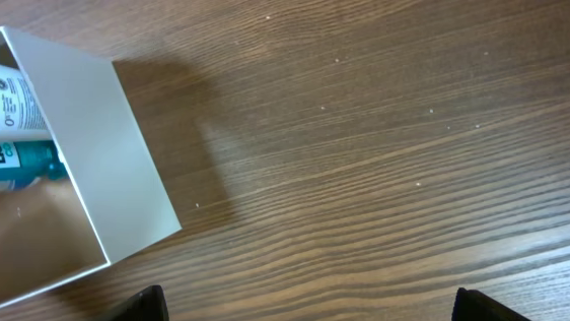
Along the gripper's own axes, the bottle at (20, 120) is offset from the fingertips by 22 centimeters left, 1 centimeter up and 16 centimeters forward.
